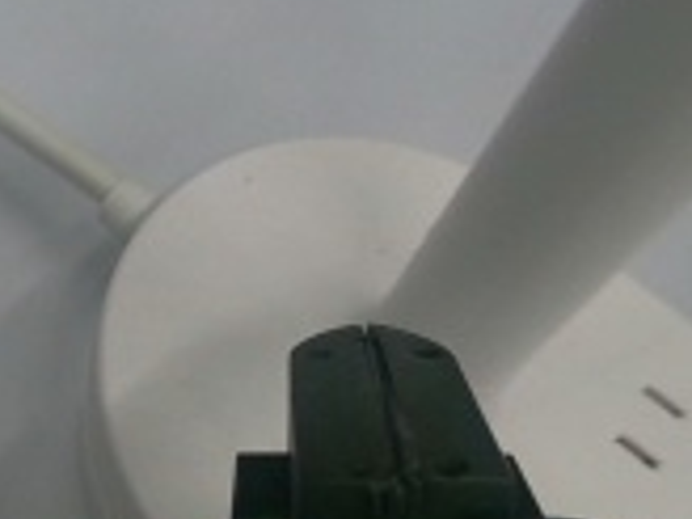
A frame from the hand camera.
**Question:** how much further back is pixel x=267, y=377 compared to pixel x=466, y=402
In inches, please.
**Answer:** 1.9 inches.

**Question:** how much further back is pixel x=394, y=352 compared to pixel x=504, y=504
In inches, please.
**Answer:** 1.1 inches.

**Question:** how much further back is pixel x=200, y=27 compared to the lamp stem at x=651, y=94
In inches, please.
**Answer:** 5.3 inches.

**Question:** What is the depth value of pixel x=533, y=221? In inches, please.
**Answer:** 4.2 inches.

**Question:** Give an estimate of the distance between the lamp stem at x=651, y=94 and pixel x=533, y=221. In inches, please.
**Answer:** 0.8 inches.

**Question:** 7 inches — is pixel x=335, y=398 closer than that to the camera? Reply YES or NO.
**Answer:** YES.

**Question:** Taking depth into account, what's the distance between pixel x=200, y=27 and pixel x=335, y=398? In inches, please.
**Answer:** 6.0 inches.

